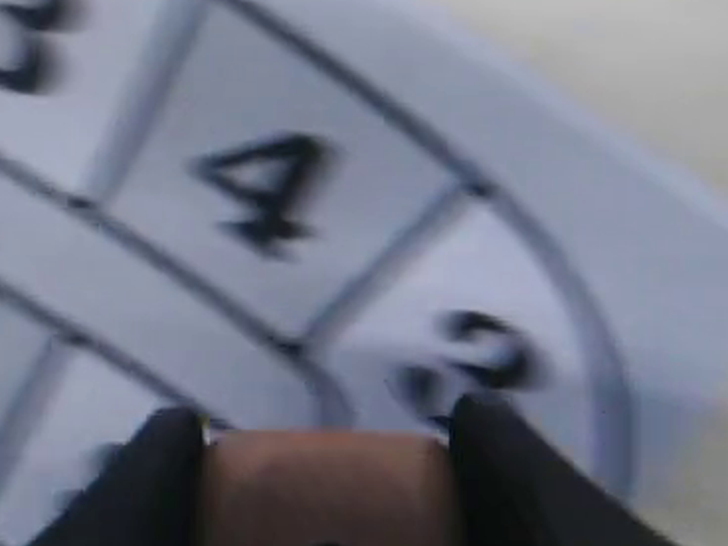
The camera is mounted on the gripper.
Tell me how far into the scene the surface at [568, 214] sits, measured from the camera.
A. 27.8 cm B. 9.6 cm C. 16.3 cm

C.

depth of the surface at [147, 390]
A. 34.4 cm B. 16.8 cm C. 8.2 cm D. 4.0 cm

B.

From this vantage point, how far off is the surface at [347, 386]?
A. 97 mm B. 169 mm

B.

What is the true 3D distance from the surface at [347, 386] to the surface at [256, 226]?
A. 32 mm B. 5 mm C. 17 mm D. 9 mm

A.

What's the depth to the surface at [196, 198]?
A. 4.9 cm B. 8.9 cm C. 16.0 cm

C.

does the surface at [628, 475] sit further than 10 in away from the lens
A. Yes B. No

B.

